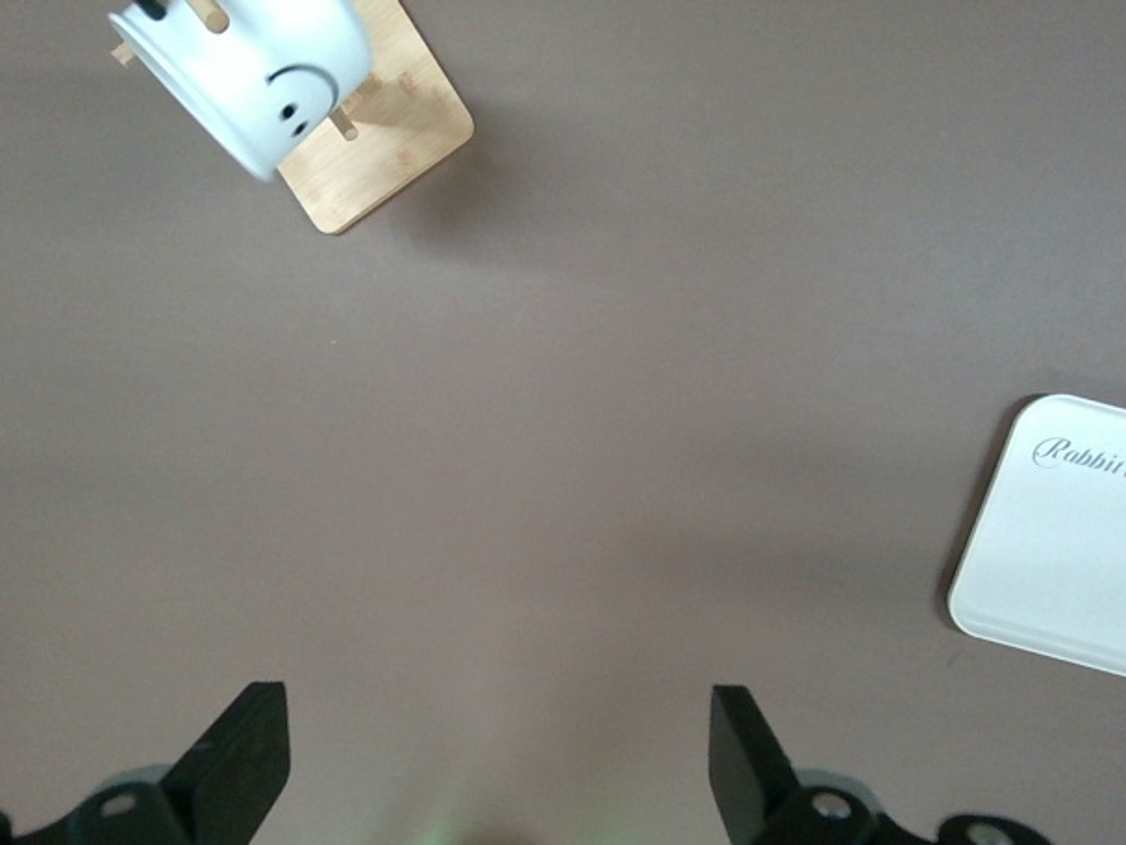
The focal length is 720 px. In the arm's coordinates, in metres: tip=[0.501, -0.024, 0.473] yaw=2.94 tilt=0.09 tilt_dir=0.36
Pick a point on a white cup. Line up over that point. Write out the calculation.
White cup: at (262, 82)
Where the gripper would land: (574, 448)
Error right in the image ≈ -0.129 m
Error up in the image ≈ 0.211 m
Image right, in the arm's axes = (cos(yaw), sin(yaw)) = (cos(2.94), sin(2.94)) = (-0.980, 0.200)
Image up, in the arm's axes = (-sin(yaw), cos(yaw)) = (-0.200, -0.980)
Move = error right × image right + error up × image up = -0.129 × (-0.980, 0.200) + 0.211 × (-0.200, -0.980) = (0.084, -0.233) m
Target = tip + move = (0.501, -0.024) + (0.084, -0.233) = (0.585, -0.257) m
Distance to move = √(0.084² + (-0.233)²) = 0.248 m
Lined up before moving (within 0.02 m)? 0.248 ≥ 0.02, so no
